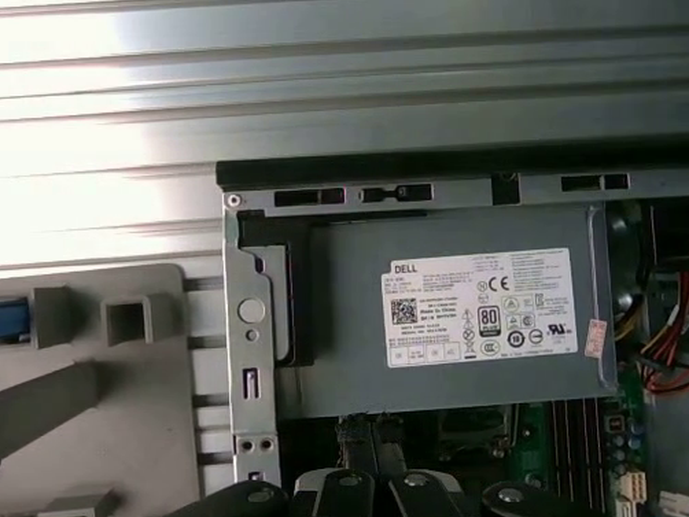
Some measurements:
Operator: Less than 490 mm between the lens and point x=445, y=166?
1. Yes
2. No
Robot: 1. Yes
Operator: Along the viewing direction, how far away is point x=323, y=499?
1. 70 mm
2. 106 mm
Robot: 2. 106 mm
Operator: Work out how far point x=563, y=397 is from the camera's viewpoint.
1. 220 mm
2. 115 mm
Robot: 1. 220 mm
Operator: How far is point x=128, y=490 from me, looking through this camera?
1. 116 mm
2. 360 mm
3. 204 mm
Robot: 2. 360 mm
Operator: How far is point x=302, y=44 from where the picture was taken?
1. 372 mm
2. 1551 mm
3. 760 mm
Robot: 1. 372 mm
